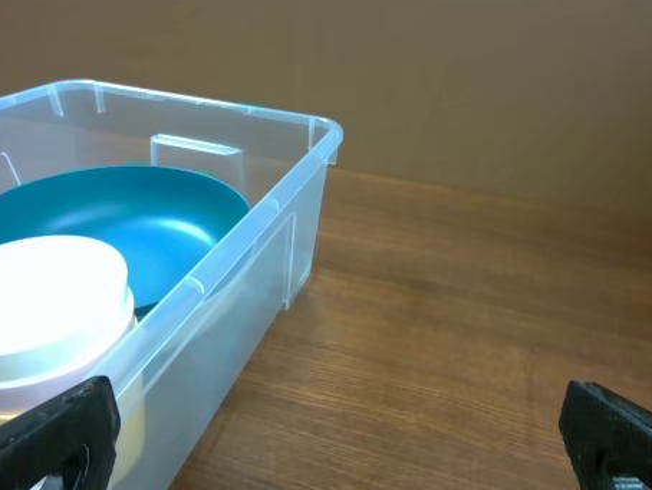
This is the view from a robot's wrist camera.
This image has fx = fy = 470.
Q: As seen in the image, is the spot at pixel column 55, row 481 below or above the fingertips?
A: below
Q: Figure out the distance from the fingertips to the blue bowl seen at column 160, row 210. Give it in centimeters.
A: 37.1 centimeters
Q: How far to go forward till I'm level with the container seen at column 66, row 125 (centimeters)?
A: 35.7 centimeters
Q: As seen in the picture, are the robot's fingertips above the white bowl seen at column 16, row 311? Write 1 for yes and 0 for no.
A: 0
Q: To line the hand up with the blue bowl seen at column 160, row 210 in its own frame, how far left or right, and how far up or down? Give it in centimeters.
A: 17.5 centimeters to the left / 8.7 centimeters down
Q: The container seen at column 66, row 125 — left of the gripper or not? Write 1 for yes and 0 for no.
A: 1
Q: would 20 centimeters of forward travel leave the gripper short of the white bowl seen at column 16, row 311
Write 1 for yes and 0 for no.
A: 0
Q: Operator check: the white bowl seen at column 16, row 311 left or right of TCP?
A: left
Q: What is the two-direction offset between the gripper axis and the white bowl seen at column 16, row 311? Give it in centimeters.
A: 13.1 centimeters to the left / 3.2 centimeters down
